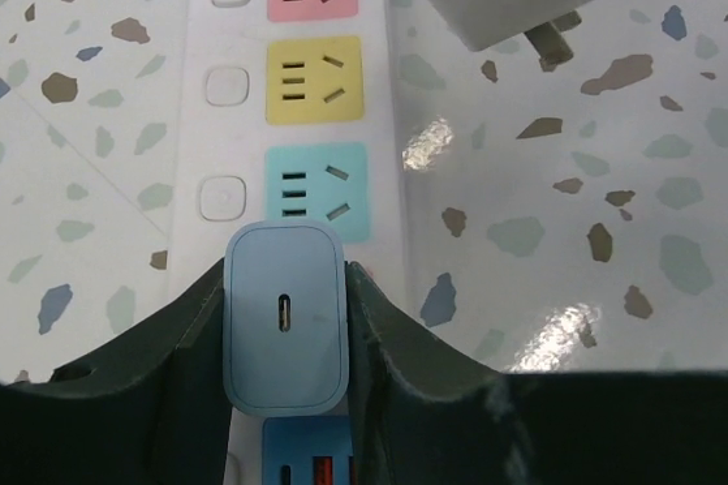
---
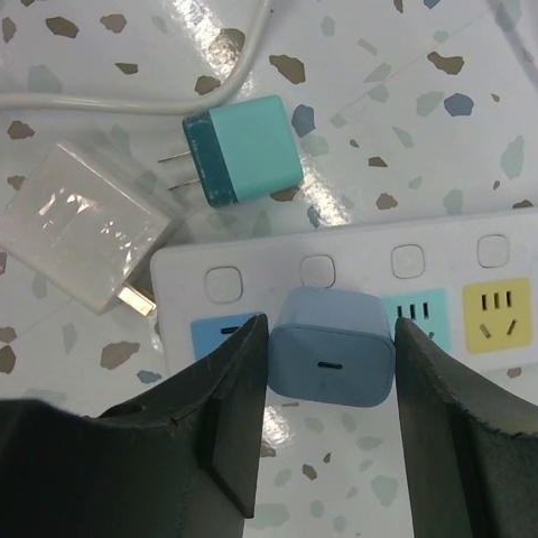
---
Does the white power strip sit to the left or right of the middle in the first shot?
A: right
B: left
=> B: left
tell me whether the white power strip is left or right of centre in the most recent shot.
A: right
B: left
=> A: right
